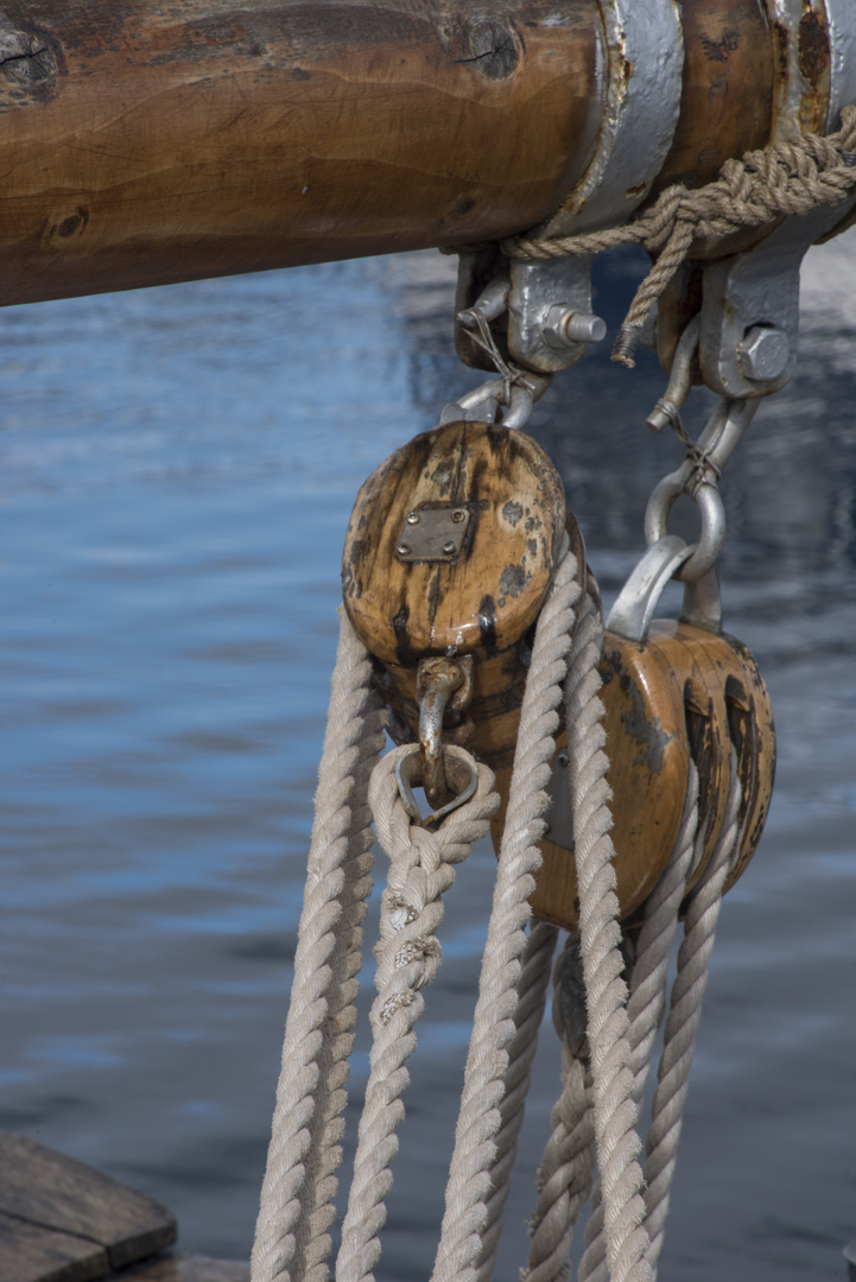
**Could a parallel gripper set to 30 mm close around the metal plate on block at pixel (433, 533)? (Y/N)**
N

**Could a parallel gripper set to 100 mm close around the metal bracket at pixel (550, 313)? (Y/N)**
Y

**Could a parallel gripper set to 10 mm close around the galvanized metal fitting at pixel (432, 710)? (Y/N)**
N

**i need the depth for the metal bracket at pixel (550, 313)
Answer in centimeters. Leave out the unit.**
159.6

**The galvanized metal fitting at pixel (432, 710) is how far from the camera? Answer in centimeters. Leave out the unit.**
148.9

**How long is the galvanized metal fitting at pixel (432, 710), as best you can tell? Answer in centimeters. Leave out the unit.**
9.4

